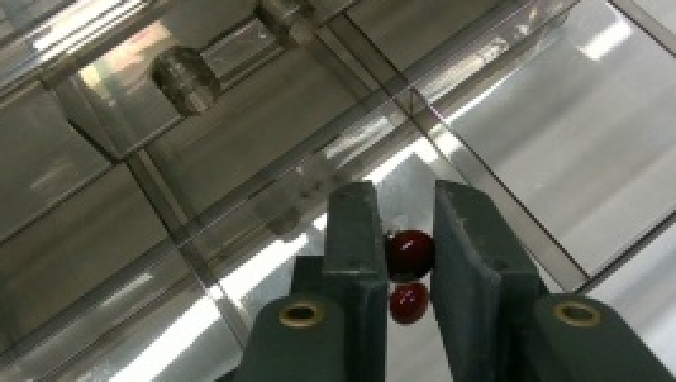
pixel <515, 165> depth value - 0.190 metres
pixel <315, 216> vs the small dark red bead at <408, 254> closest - The small dark red bead at <408, 254>
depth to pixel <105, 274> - 0.198 metres
